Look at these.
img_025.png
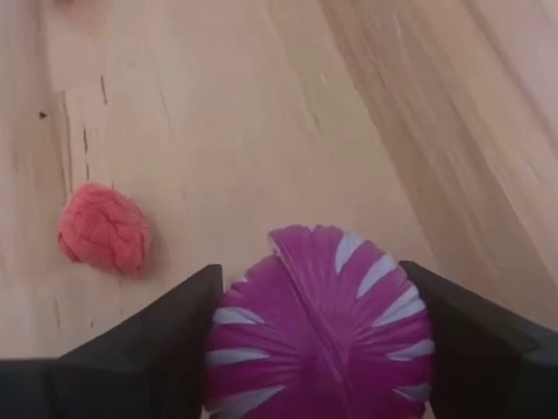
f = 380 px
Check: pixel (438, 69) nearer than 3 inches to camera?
no
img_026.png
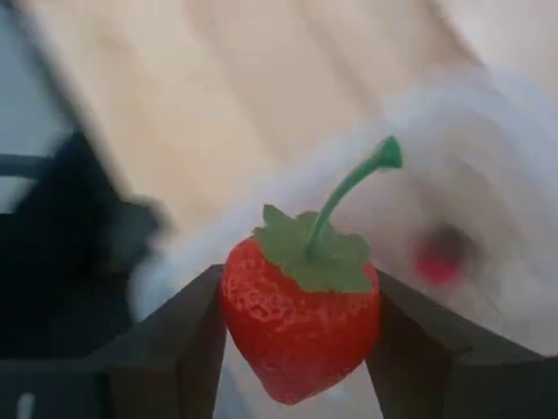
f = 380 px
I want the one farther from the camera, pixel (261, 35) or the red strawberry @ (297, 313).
pixel (261, 35)
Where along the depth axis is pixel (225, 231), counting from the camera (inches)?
8.4 inches
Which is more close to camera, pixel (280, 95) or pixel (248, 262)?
pixel (248, 262)
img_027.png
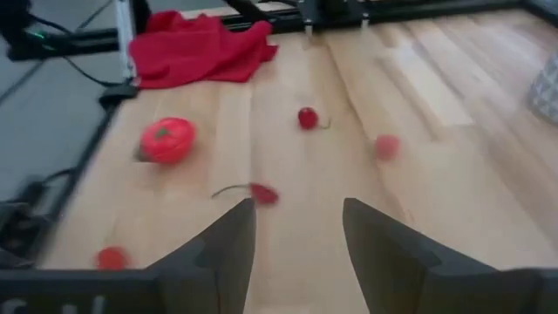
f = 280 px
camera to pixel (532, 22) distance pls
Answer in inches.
19.7 inches
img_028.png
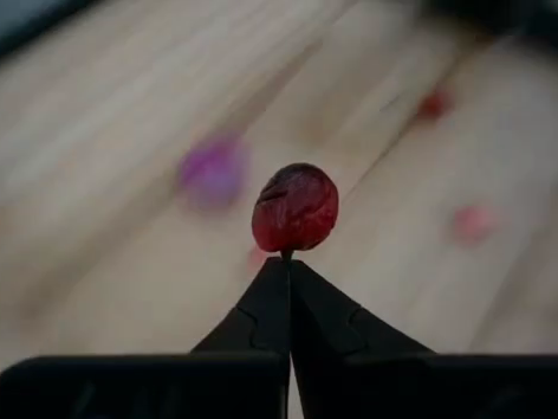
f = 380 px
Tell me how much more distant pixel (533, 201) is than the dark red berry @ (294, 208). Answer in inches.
9.5 inches
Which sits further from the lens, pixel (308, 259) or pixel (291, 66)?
pixel (291, 66)
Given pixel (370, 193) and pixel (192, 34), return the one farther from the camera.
pixel (192, 34)
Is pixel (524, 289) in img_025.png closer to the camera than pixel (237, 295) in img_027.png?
no
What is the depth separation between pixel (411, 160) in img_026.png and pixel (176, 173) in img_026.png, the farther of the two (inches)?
2.4 inches
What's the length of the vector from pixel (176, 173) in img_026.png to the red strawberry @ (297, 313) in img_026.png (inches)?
6.5 inches
